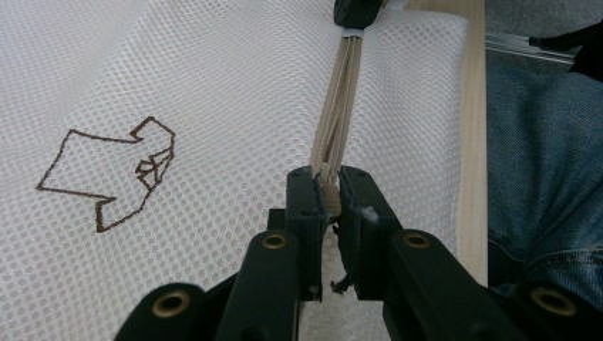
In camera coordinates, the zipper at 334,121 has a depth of 0.17 m.
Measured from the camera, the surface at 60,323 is 0.13 m away.
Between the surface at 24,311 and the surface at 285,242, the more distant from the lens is the surface at 24,311.
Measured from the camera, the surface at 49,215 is 0.15 m away.
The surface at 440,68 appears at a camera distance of 0.18 m.
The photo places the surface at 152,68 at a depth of 0.19 m.
